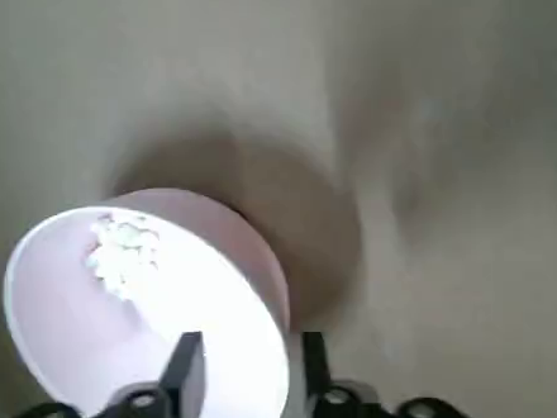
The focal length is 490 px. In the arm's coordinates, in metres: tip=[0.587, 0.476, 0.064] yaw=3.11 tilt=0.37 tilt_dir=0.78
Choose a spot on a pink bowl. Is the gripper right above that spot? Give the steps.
Pink bowl: at (147, 319)
Where the gripper would land: (271, 317)
Gap right in the picture ~ -0.069 m
Gap up in the picture ~ -0.036 m
Picture right, in the arm's axes = (cos(yaw), sin(yaw)) = (cos(3.11), sin(3.11)) = (-1.000, 0.032)
Picture up, in the arm's axes = (-sin(yaw), cos(yaw)) = (-0.032, -1.000)
Move = gap right * picture right + gap up * picture up = -0.069 * (-1.000, 0.032) + (-0.036) * (-0.032, -1.000) = (0.070, 0.034) m
New position = tip + move = (0.587, 0.476) + (0.070, 0.034) = (0.657, 0.510) m
Distance to move = sqrt(0.070**2 + 0.034**2) = 0.078 m
Lined up (within 0.02 m)? 0.078 >= 0.02, so no
